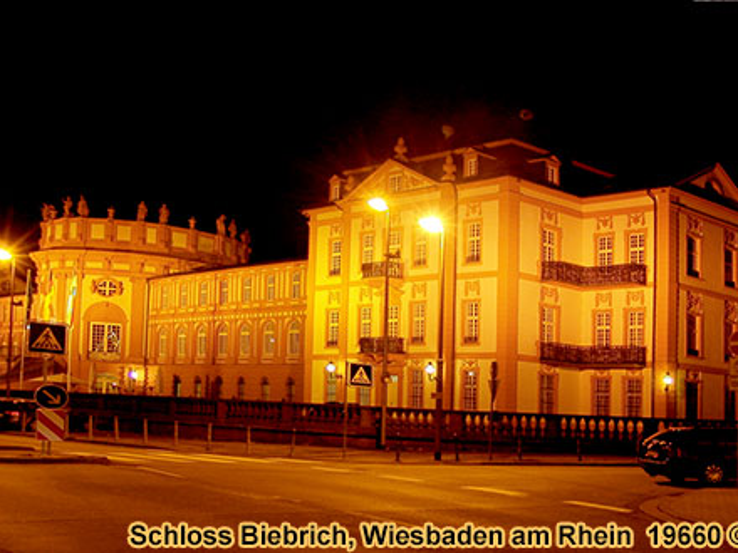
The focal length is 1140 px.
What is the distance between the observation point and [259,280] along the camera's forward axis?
70.6m

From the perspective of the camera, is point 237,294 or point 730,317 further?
point 237,294

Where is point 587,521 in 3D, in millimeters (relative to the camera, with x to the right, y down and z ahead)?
(3026, 3398, 15739)

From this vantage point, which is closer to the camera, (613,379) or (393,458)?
(393,458)

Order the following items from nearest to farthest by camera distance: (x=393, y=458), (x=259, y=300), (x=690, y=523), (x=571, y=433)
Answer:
(x=690, y=523), (x=393, y=458), (x=571, y=433), (x=259, y=300)

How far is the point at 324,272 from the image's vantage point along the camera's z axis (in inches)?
2283

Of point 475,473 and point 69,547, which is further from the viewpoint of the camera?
point 475,473

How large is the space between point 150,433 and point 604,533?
108ft

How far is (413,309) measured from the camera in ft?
175

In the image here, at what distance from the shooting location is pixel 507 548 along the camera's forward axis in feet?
42.2

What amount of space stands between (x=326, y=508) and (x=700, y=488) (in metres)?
11.5

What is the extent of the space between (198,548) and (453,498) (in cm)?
689

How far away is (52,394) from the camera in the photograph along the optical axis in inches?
911

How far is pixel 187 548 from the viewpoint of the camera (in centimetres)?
1204

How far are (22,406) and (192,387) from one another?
107 feet

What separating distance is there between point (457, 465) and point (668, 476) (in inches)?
265

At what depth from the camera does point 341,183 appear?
59.2 m

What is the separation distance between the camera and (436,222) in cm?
3313

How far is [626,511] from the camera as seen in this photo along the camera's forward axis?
17.9 meters

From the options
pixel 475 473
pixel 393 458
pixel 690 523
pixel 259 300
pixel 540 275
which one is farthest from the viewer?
pixel 259 300

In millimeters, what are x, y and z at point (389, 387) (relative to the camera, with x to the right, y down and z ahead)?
(986, 5247, 53533)

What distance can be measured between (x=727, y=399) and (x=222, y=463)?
1362 inches

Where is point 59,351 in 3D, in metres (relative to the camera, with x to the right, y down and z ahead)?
(-6.51, 1.57, 23.91)
